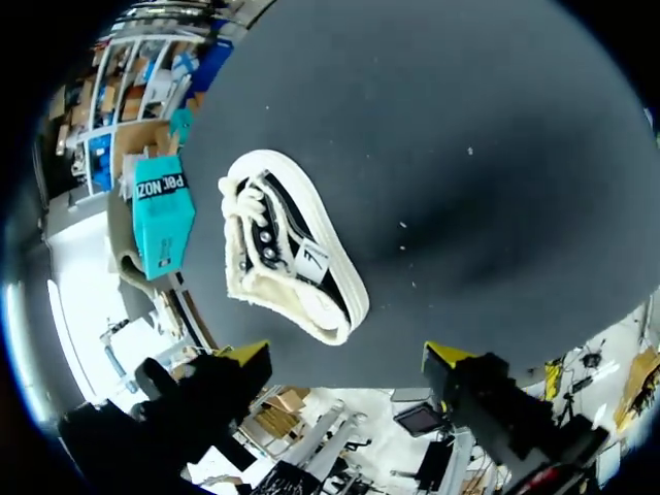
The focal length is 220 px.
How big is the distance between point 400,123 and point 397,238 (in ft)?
0.38

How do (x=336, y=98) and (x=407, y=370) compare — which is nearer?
(x=336, y=98)

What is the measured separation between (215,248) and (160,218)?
0.16 metres

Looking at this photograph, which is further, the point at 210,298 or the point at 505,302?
the point at 210,298

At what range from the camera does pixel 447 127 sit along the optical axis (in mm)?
149

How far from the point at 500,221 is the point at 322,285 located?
0.593 ft

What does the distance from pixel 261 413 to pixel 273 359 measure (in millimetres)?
2704

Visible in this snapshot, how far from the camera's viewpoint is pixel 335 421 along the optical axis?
160.0 cm

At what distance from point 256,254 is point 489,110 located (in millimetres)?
243

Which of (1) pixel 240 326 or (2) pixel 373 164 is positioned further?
(1) pixel 240 326

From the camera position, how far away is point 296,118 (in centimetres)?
21.8

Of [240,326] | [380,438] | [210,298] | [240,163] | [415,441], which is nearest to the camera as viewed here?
[240,163]

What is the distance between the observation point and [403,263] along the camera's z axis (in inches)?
8.43

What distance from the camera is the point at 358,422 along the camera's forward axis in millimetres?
1571

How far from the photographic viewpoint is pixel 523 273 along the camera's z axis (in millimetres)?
152

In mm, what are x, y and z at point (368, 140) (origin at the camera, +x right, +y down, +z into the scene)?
(24, -122, 189)

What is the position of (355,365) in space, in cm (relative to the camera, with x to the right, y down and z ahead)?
(1.7, 15.4, 30.1)

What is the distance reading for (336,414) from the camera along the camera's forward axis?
162.3 cm

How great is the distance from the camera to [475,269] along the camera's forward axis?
177 millimetres

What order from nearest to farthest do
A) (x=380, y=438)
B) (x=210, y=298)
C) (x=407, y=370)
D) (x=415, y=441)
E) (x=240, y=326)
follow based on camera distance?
(x=407, y=370) → (x=240, y=326) → (x=210, y=298) → (x=415, y=441) → (x=380, y=438)

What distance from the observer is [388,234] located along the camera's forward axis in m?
0.21

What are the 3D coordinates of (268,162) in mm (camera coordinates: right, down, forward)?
(-89, -119, 224)

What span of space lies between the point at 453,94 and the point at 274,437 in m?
3.68
